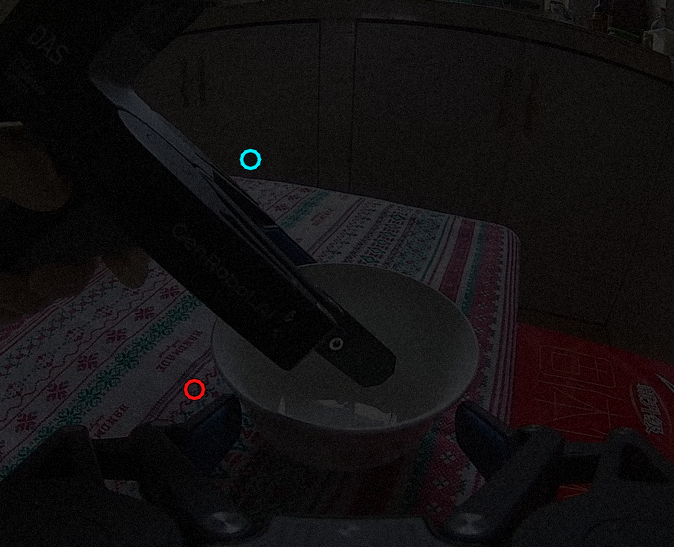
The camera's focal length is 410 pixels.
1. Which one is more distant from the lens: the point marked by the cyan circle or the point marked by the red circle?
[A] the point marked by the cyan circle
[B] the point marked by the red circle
A
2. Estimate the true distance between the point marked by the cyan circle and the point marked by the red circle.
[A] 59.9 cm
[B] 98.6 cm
B
